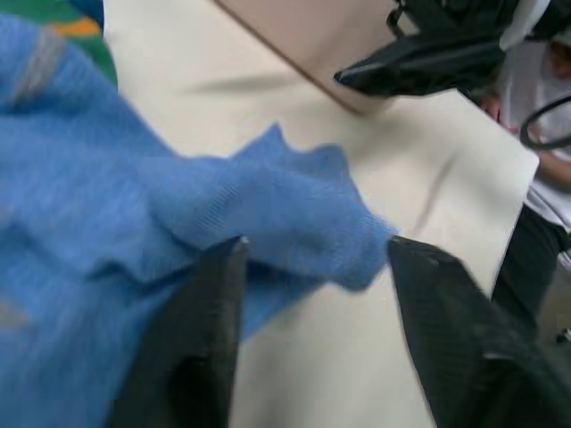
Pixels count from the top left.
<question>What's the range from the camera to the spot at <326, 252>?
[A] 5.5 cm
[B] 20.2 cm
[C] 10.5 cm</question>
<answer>C</answer>
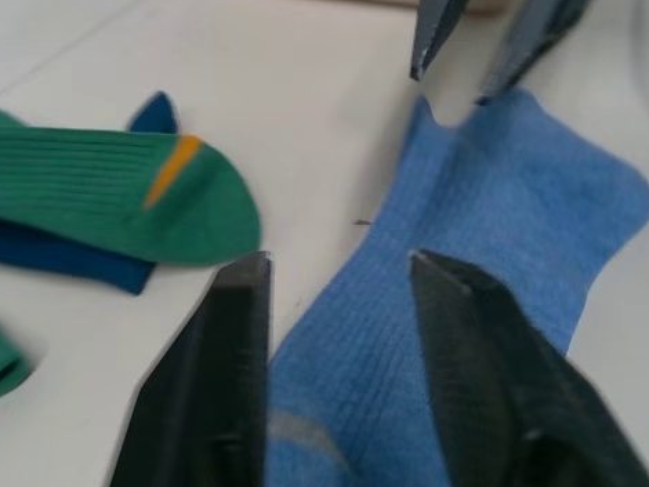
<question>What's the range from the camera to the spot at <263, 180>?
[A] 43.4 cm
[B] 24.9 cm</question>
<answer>B</answer>
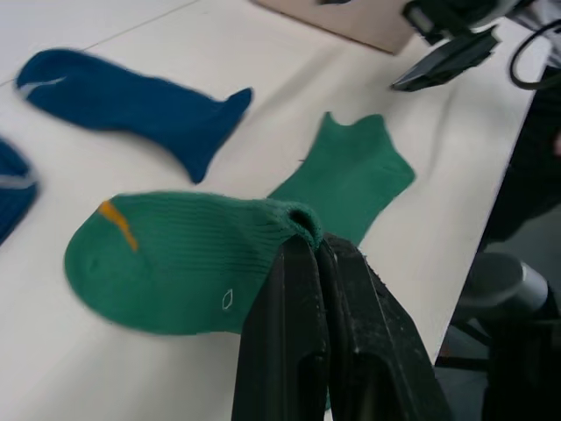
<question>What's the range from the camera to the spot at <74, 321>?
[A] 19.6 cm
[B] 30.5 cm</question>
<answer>A</answer>
